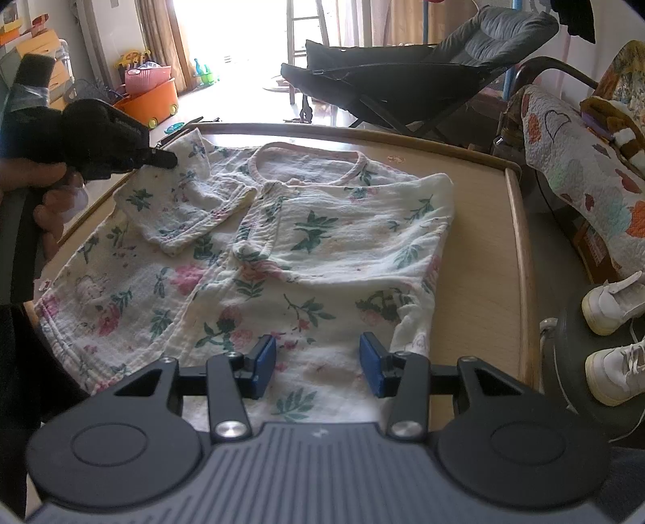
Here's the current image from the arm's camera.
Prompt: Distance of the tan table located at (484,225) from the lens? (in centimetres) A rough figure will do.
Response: Depth: 23cm.

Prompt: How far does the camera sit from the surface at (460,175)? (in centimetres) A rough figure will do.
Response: About 28cm.

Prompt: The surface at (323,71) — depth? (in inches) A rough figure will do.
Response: Maybe 24in.

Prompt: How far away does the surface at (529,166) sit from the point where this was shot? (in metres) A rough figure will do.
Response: The depth is 0.82m.

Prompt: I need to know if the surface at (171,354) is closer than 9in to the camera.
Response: Yes.

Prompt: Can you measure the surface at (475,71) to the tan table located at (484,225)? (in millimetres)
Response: Roughly 614mm in a straight line.

